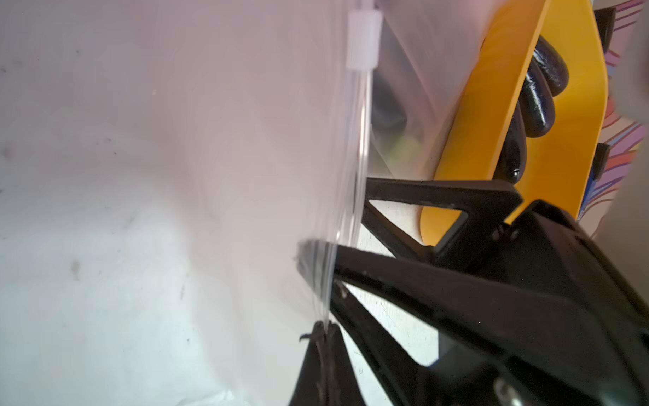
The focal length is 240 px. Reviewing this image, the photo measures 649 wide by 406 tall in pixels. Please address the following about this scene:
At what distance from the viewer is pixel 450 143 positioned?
272 millimetres

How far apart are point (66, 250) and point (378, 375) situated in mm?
166

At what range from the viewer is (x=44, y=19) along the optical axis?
11.2 cm

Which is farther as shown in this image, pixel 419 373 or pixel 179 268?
pixel 179 268

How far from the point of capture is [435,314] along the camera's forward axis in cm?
7.2

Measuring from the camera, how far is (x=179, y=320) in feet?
0.512

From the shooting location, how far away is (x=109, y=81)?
0.414ft

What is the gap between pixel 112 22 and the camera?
124 millimetres

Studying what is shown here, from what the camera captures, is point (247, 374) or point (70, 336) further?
point (247, 374)

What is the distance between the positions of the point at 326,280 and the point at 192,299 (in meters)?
0.115

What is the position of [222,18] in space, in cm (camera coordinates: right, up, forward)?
(-6.5, 11.0, 14.9)

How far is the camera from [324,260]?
0.094 meters

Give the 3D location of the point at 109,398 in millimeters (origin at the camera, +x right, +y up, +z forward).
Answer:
(-129, -109, 142)

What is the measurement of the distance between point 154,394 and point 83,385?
38mm

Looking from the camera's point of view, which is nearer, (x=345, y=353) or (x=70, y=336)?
(x=345, y=353)

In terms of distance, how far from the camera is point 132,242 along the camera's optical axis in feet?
0.456

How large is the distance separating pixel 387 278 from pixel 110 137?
0.519ft
